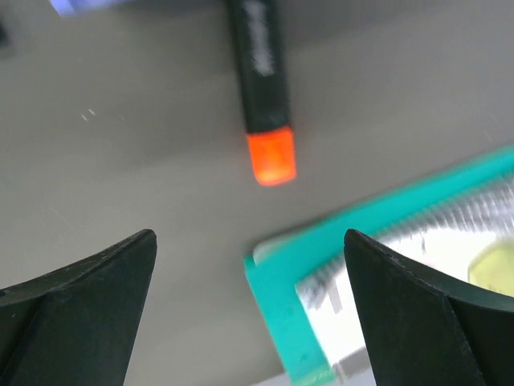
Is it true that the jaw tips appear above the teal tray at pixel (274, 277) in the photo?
Yes.

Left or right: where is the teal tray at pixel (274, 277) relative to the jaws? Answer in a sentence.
Relative to the end effector, the teal tray at pixel (274, 277) falls on the right.

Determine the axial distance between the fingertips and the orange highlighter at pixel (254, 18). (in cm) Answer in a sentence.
The approach-axis offset between the TCP and the orange highlighter at pixel (254, 18) is 8.4 centimetres.

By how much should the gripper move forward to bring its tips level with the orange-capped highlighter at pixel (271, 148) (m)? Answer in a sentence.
Projected onto the approach axis, the distance from the fingertips to the orange-capped highlighter at pixel (271, 148) comes to 0.062 metres.

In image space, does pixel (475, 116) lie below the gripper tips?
No.

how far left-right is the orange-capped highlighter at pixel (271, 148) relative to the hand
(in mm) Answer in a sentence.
The lateral move that lines the hand up with the orange-capped highlighter at pixel (271, 148) is 13 millimetres to the right.

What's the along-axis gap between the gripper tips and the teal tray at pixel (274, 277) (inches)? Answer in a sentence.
Moving straight along its axis, the tool tip reaches the level of the teal tray at pixel (274, 277) after 1.3 inches.

